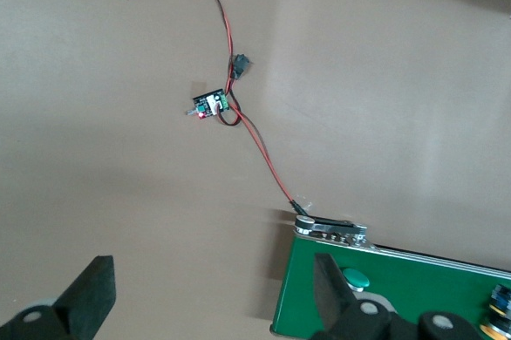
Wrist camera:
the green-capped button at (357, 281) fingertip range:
40.6 cm
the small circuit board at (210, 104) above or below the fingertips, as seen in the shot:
Above
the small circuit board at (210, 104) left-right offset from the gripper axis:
Left 3.2 cm
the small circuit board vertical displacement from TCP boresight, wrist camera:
Up 7.7 cm
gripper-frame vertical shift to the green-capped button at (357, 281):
Down 18.0 cm
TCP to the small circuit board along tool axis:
36.7 cm
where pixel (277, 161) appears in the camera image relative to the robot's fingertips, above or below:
Above
